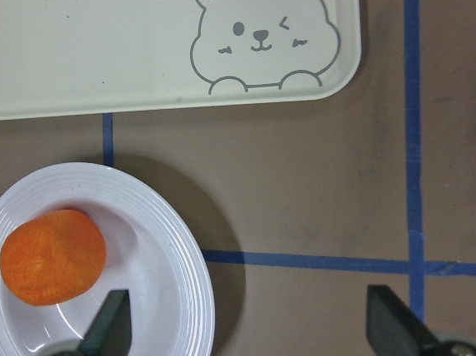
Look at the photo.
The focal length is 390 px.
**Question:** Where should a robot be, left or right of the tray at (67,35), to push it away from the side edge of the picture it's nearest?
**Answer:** left

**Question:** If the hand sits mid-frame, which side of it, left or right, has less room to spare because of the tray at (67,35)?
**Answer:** left

